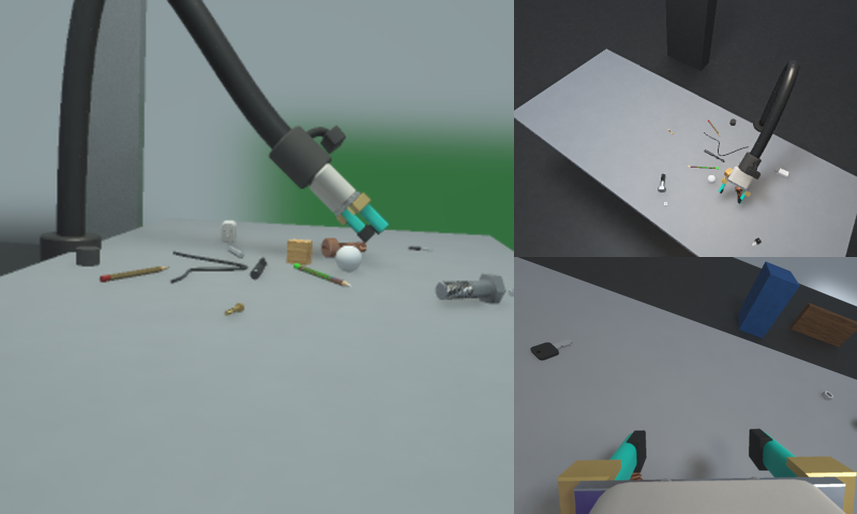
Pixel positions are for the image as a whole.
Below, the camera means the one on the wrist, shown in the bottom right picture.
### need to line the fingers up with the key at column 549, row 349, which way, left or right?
left

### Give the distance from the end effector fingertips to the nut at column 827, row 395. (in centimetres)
25.4 centimetres

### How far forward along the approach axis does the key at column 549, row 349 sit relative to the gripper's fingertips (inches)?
2.9 inches

